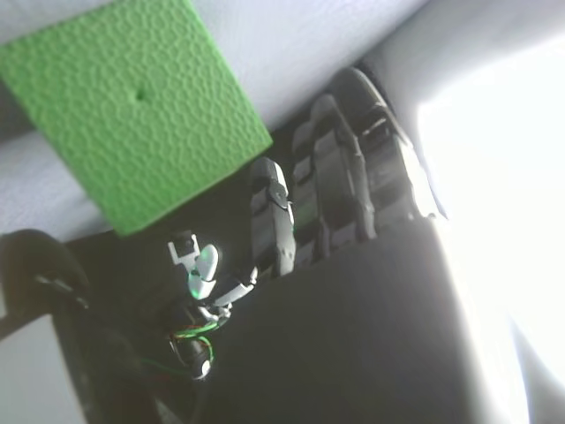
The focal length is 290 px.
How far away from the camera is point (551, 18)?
280mm
